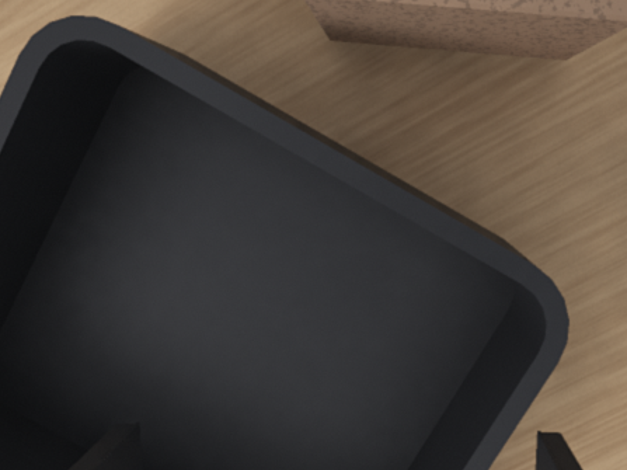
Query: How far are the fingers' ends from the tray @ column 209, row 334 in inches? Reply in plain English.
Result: 3.2 inches, roughly.
